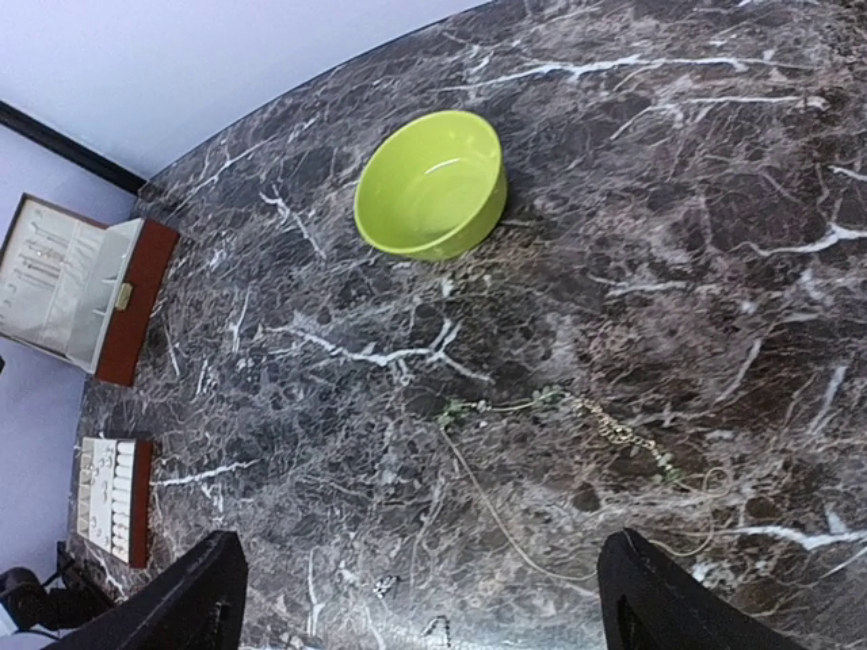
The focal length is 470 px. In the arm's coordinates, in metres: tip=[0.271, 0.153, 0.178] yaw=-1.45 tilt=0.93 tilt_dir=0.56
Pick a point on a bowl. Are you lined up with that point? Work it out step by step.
Bowl: pixel (431, 188)
Going straight down, the gripper lands at: (578, 515)
Error right in the image ≈ -0.082 m
Error up in the image ≈ 0.235 m
Image right, in the arm's axes = (cos(yaw), sin(yaw)) = (cos(-1.45), sin(-1.45)) = (0.121, -0.993)
Image up, in the arm's axes = (-sin(yaw), cos(yaw)) = (0.993, 0.121)
Move = error right × image right + error up × image up = -0.082 × (0.121, -0.993) + 0.235 × (0.993, 0.121) = (0.223, 0.110) m
Target = tip + move = (0.271, 0.153) + (0.223, 0.110) = (0.494, 0.263) m
Distance to move = √(0.223² + 0.110²) = 0.249 m
Lined up (within 0.02 m)? 0.249 ≥ 0.02, so no
